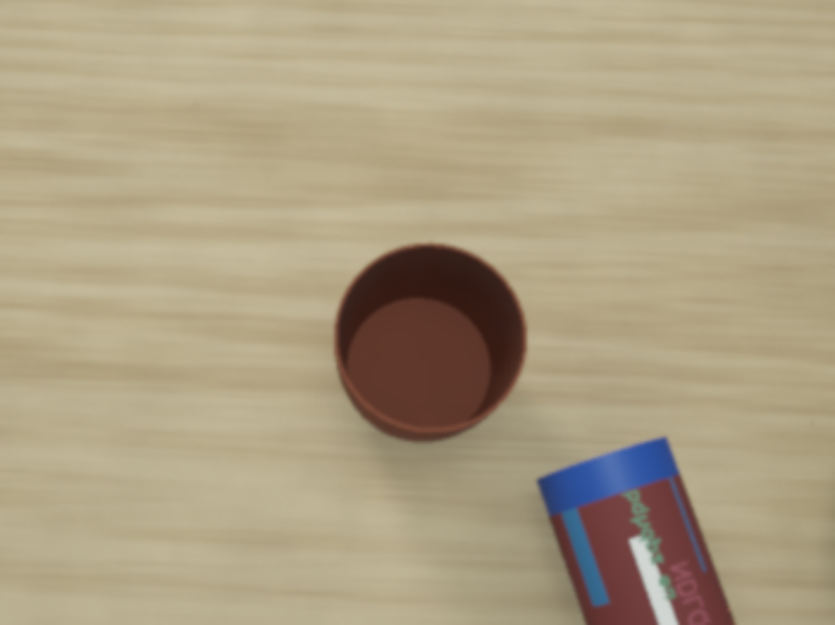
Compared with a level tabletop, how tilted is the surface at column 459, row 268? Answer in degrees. about 88 degrees
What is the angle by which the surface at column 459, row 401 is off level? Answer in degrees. about 1 degree
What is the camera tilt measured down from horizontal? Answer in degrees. about 75 degrees
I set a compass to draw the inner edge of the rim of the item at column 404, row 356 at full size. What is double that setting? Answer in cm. about 6.8 cm
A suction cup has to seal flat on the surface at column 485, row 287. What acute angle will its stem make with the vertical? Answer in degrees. about 87 degrees
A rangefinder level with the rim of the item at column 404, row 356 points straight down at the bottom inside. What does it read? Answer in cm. about 5.9 cm
